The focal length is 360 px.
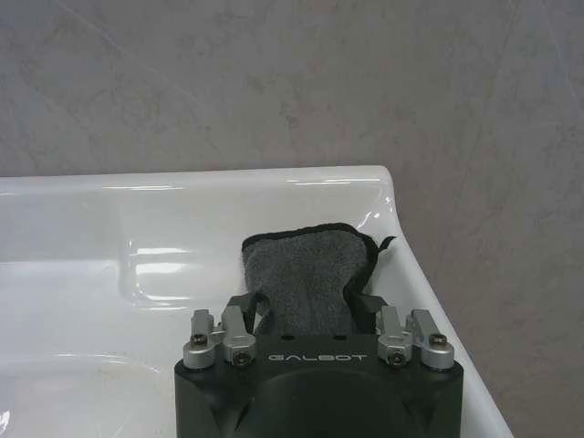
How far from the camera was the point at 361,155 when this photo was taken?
0.30 m

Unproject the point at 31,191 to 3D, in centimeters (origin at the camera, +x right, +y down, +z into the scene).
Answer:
(-19.9, -2.4, 27.9)

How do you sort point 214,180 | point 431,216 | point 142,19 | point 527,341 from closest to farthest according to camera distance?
1. point 142,19
2. point 214,180
3. point 431,216
4. point 527,341

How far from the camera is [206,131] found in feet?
0.92

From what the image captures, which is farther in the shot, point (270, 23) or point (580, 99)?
point (580, 99)

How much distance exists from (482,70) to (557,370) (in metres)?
0.47

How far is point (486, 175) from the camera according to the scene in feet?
1.07

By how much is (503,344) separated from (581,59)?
1.162 feet

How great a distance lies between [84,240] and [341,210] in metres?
0.21

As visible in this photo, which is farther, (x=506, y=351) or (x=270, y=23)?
(x=506, y=351)

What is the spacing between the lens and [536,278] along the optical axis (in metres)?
0.41

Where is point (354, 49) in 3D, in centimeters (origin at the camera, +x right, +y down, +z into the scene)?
(4.9, -12.2, 25.3)

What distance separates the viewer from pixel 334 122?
28.4 centimetres

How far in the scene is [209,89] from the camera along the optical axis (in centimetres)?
26.2

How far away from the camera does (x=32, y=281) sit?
0.29 m

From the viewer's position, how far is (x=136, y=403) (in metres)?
0.22

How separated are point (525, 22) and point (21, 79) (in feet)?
1.17

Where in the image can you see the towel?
(310, 278)
